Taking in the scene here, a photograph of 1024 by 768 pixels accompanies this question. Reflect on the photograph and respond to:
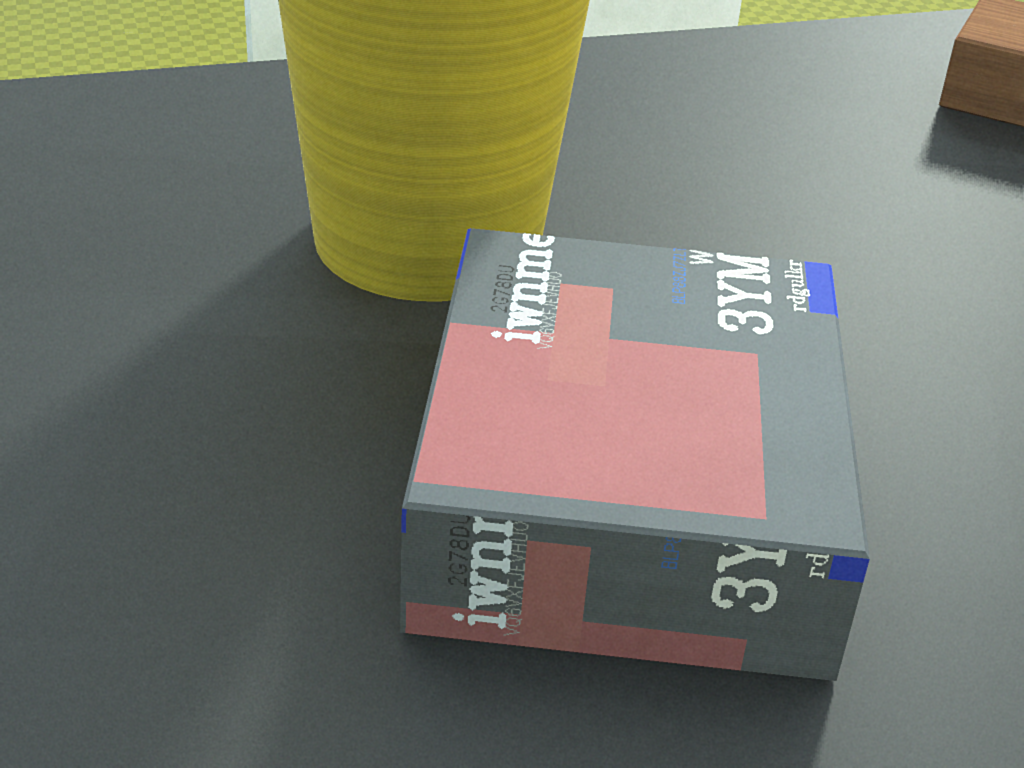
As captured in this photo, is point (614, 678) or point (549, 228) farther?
point (549, 228)

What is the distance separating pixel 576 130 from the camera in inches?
15.63

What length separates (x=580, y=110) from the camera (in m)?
0.406

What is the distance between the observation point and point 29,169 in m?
0.365

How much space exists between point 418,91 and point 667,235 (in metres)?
0.087

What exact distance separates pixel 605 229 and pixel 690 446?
0.119 meters

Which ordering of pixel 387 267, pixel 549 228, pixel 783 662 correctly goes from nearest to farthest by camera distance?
pixel 783 662
pixel 387 267
pixel 549 228

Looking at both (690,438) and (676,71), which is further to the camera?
(676,71)

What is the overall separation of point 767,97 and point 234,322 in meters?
0.176

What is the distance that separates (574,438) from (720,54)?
224mm

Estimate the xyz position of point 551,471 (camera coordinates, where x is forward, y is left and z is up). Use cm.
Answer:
(24.1, -0.6, -1.4)

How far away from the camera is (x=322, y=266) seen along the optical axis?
13.32 inches

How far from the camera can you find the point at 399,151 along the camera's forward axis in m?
0.303

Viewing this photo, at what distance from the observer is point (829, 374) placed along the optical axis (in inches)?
10.49

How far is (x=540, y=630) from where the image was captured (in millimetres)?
247

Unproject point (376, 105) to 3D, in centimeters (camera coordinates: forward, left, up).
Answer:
(29.7, 2.7, 5.5)

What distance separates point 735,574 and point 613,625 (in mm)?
23

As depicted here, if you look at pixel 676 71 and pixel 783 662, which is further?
pixel 676 71

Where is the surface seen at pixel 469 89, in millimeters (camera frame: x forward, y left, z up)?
(294, 8, 57)

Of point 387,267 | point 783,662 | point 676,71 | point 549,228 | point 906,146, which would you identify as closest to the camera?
point 783,662

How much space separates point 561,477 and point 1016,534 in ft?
0.311

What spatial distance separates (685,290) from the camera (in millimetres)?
286

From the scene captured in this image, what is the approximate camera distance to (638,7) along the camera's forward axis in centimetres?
173.6
